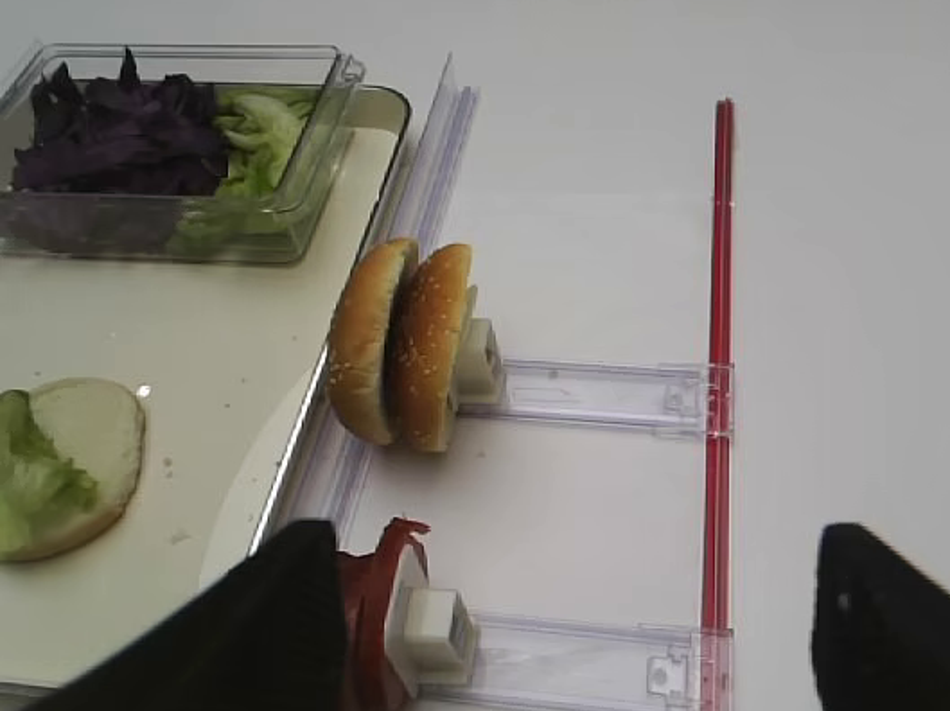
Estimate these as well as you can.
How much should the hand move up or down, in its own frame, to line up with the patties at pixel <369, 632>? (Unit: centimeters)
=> down: 12.1
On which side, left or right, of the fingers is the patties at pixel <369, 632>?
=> left
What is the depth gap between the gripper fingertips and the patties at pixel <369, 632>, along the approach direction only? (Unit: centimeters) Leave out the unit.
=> 13.8
